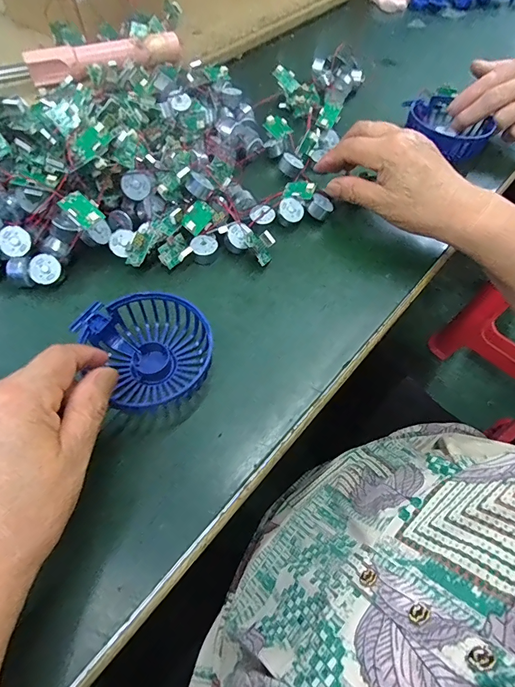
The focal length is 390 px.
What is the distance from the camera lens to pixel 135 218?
344 mm

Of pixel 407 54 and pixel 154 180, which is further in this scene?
pixel 407 54

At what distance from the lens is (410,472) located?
0.331 meters

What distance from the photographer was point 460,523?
249 mm

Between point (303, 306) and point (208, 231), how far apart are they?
4.31 inches

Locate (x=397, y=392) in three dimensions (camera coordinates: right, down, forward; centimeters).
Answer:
(23.3, 8.1, 64.5)

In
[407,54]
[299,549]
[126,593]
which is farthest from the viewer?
[407,54]

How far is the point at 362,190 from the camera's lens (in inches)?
13.03

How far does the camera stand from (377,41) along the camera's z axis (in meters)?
0.565

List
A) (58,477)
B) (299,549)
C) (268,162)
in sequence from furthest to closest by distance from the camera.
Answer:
(268,162) > (299,549) > (58,477)

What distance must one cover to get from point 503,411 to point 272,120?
928 millimetres

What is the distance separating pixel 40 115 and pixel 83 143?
0.134 feet

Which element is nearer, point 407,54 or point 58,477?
point 58,477

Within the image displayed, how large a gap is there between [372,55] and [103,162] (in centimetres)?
45.9

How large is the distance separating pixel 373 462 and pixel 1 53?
2.180ft

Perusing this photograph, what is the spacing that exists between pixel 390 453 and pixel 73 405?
32.8 cm

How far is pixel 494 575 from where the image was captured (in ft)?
0.710

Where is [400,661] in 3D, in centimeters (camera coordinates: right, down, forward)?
(7.6, 16.9, 20.7)

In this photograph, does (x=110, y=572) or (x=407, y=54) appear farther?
(x=407, y=54)

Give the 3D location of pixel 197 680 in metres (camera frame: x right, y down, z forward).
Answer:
(-0.054, 0.307, 0.354)

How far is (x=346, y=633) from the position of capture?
0.779ft

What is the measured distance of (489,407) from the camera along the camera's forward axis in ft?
3.286

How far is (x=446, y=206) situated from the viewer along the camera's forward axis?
0.307 m
